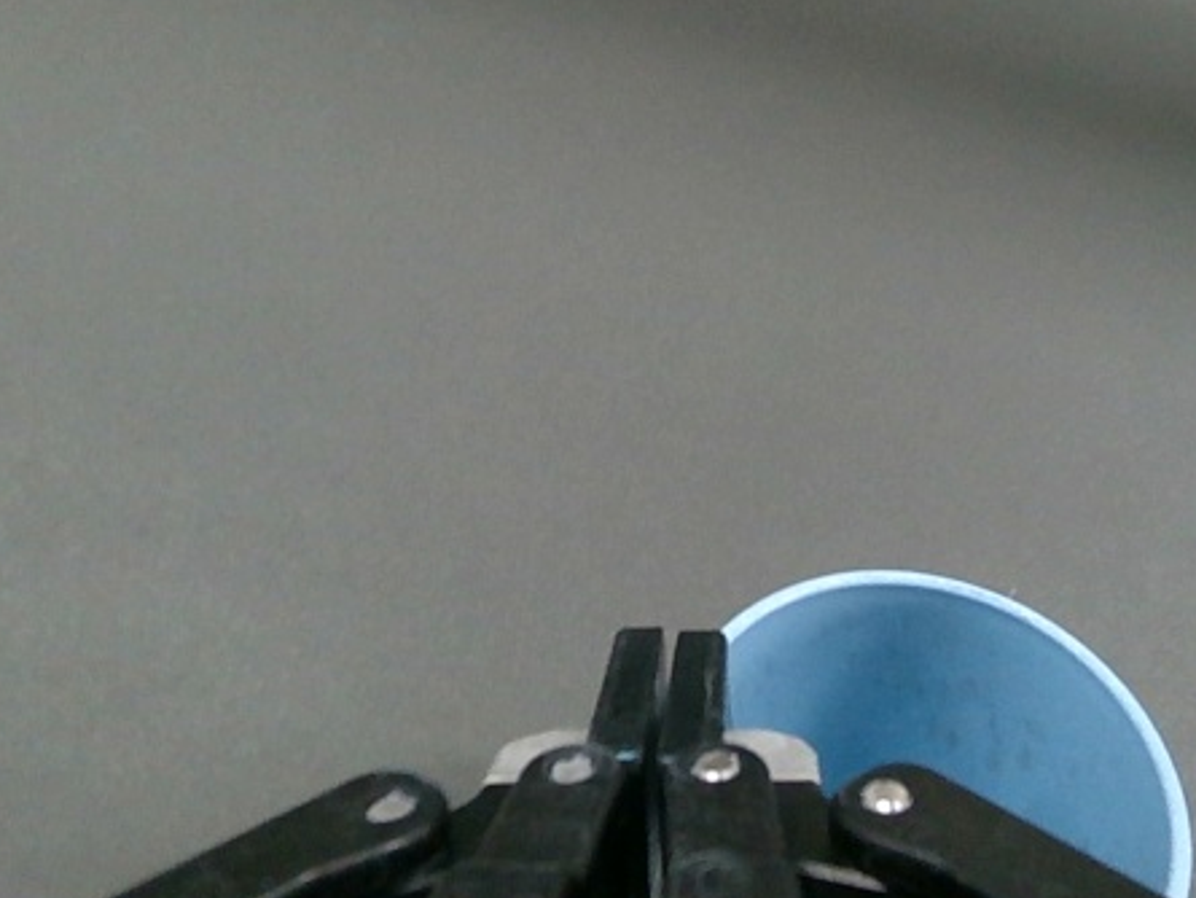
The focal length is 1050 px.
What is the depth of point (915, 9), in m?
0.422
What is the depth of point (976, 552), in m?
0.301
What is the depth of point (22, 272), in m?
0.286
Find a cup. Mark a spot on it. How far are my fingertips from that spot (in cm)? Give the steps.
Where the fingertips would meet: at (674, 738), depth ≈ 16.4 cm
Cup: at (882, 668), depth ≈ 19.3 cm
Ahead = object depth - fingertip depth = 19.3 - 16.4 = 2.9 cm
Right of the fingertips ≈ 3.7 cm
Down from the fingertips ≈ -0.2 cm
Straight-line distance = sqrt(ahead^2 + right^2 + down^2) = sqrt(2.9^2 + 3.7^2 + (-0.2)^2) = 4.7 cm
